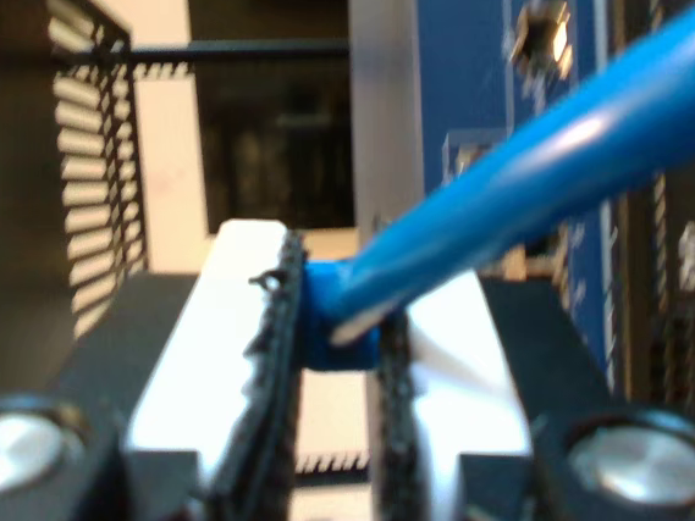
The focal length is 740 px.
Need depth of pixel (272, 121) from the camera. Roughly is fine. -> ~105 inches
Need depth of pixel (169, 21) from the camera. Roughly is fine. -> ~101 inches
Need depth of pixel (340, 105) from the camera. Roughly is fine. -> ~104 inches
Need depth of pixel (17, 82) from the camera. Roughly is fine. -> ~13 inches
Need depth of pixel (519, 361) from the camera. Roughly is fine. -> ~3 inches
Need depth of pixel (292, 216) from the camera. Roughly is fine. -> ~107 inches
